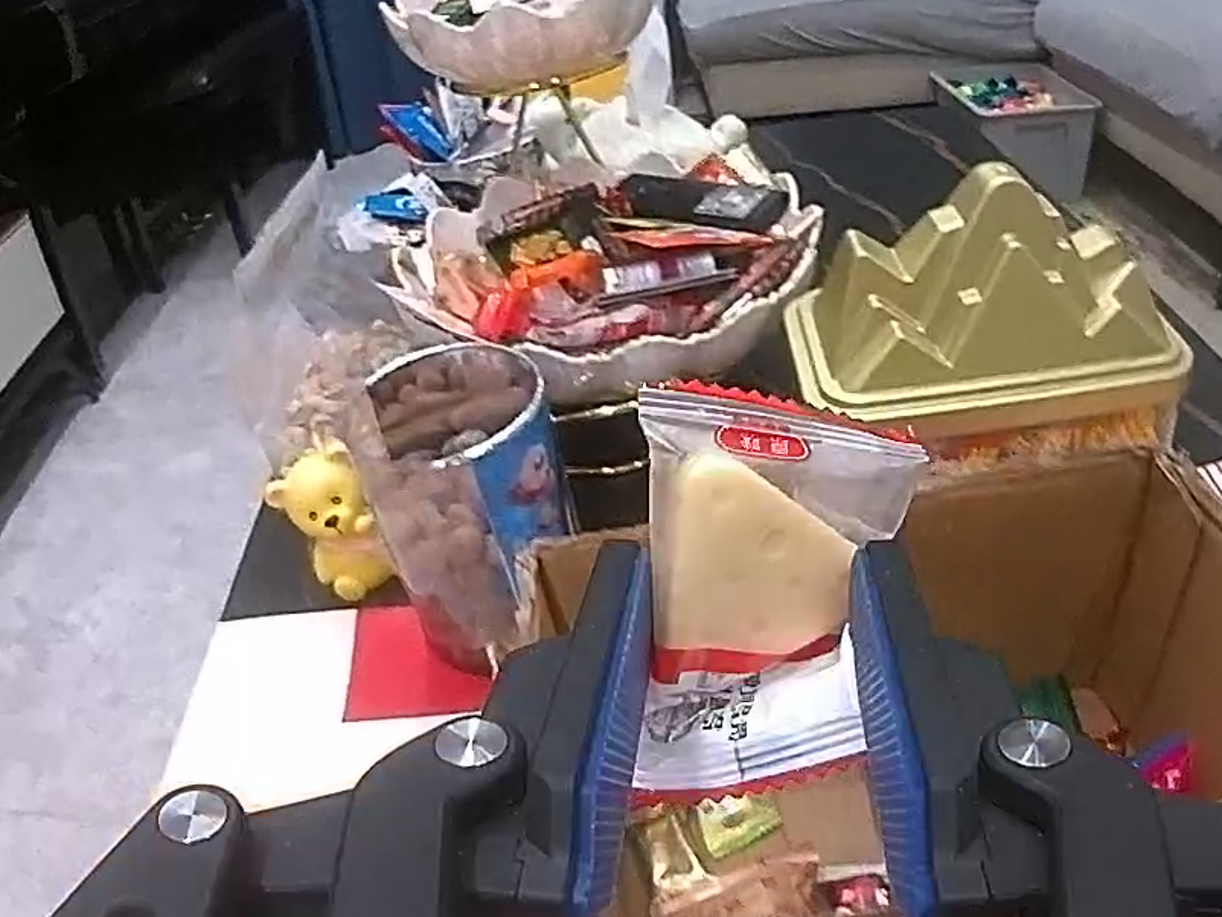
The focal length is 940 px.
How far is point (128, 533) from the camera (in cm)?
115.1
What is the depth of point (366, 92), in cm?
247.6
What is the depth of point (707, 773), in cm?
10.7
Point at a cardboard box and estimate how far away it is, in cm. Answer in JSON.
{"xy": [1103, 570], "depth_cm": 34.9}
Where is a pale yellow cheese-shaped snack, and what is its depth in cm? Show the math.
Pixel: (756, 576)
Opposite edges: (744, 650), (763, 478)
Span in the image = √((763 - 744)² + (650 - 478)²) = 173 px
Real span ≈ 2.3 cm
Distance from the camera = focal length · real span / span in the image = 940 · 2.3 / 173 = 12.5 cm
